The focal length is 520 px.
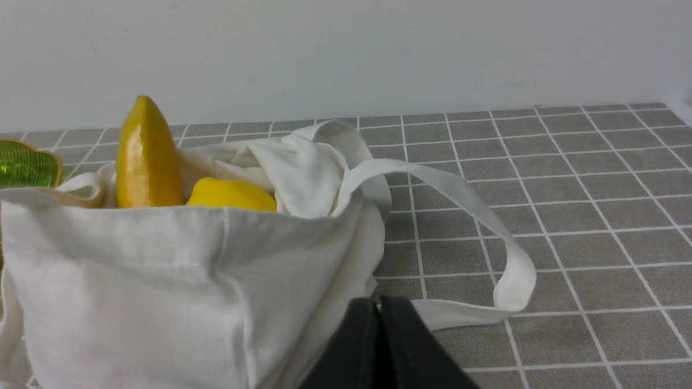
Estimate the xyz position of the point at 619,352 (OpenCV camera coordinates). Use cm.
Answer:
(16.1, 9.3, 30.2)

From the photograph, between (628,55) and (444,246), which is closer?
(444,246)

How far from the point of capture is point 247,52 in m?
0.555

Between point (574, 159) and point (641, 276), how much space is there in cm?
15.6

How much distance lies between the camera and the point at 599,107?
556 mm

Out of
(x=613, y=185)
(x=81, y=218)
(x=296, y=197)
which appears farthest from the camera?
(x=613, y=185)

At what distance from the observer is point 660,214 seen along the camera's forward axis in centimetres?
40.1

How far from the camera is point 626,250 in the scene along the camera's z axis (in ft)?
1.219

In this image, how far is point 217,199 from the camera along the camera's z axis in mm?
305

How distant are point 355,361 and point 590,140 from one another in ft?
1.586

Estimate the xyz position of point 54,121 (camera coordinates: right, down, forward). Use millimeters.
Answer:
(-343, -86, 629)

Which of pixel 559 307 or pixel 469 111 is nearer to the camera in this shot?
pixel 559 307

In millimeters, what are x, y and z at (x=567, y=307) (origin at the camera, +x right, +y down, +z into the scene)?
(143, 73, 333)

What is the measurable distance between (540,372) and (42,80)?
0.588 meters

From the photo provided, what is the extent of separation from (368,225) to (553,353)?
0.133 meters

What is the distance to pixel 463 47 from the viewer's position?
53.1 centimetres

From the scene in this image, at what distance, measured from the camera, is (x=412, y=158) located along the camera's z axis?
1.677 feet

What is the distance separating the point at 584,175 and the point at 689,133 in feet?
0.439

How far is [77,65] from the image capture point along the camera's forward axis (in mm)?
581

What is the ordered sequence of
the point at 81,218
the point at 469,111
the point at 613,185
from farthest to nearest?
the point at 469,111 > the point at 613,185 > the point at 81,218

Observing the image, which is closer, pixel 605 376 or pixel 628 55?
pixel 605 376

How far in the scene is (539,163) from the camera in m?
0.478

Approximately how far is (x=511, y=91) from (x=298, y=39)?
0.232 m
